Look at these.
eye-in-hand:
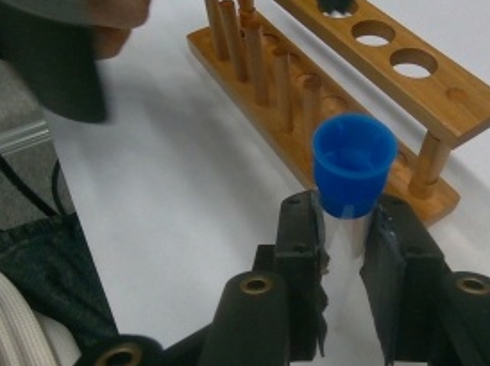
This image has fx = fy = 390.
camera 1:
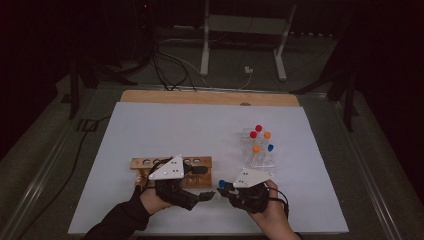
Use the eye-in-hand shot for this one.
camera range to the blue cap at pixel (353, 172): 6 centimetres
